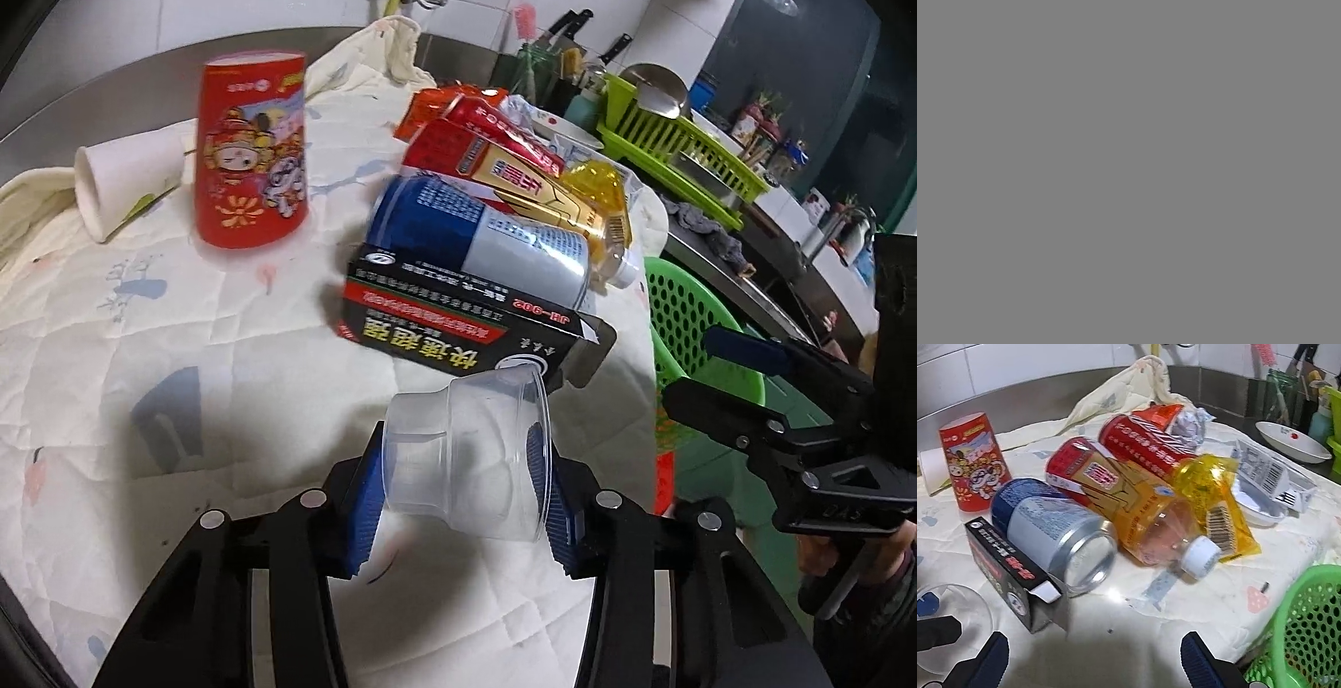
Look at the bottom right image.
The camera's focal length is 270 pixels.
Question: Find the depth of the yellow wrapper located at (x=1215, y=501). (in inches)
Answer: 8.3 in

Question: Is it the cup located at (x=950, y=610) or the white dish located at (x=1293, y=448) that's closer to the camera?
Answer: The cup

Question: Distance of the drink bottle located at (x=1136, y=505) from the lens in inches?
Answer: 7.8 in

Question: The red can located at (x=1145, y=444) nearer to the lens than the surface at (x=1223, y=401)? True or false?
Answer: True

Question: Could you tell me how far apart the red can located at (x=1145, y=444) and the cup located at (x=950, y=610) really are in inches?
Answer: 9.1 in

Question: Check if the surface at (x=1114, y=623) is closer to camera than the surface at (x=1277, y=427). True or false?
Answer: True

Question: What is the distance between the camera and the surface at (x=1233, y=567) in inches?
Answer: 8.9 in

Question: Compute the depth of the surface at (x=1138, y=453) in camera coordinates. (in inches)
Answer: 10.4 in

